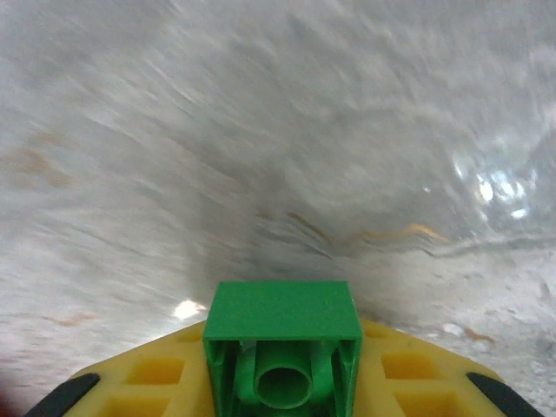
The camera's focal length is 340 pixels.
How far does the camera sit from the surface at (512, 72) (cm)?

It's about 7.4 cm away.

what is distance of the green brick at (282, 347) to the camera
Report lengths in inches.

The green brick at (282, 347) sits about 3.1 in away.

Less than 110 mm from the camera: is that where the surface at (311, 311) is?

Yes

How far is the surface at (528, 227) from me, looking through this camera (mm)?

Roughly 87 mm from the viewpoint.

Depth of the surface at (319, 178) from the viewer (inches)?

3.3 in from the camera.

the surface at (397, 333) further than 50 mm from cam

Yes

